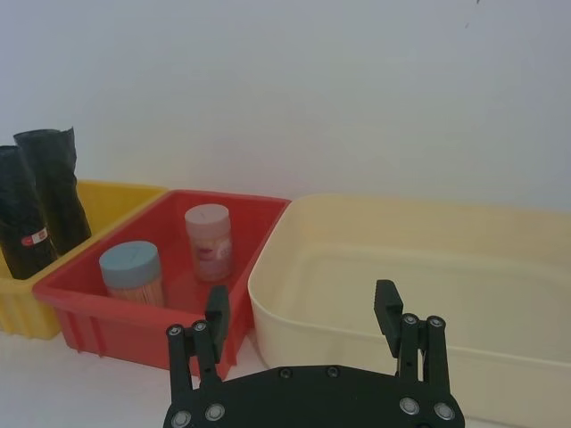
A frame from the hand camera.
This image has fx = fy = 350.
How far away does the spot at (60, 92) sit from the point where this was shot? 53.5 centimetres or so.
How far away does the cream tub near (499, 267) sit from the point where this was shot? 43.1 centimetres or so.
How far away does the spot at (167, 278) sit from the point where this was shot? 41.3 centimetres or so.
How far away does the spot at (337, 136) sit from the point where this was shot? 47.5 centimetres or so.
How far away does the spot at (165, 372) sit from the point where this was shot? 29.9 centimetres or so.
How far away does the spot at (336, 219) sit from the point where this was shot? 45.8 centimetres or so.
